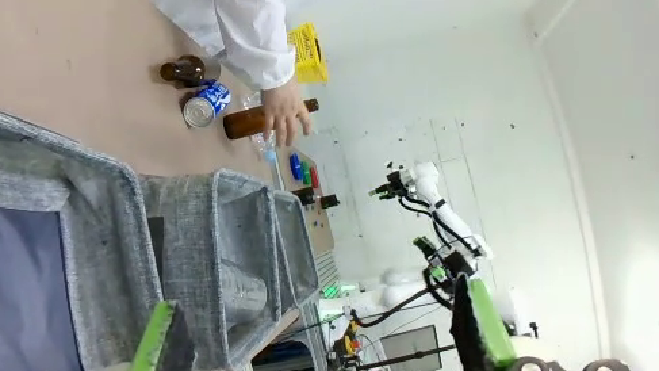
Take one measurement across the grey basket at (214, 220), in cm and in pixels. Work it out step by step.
True span ≈ 20.0 cm
Edges: (205, 176), (226, 369)
Span in the image = √((226 - 205)² + (369 - 176)²) = 194 px
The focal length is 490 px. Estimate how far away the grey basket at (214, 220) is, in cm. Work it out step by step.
Distance = focal length · true span / span in the image = 490 · 20.0 / 194 = 50.5 cm
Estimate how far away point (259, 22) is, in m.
0.758
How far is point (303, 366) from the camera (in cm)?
227.1
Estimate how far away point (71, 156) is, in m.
0.362
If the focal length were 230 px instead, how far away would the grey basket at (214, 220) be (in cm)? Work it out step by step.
Distance = focal length · true span / span in the image = 230 · 20.0 / 194 = 23.7 cm
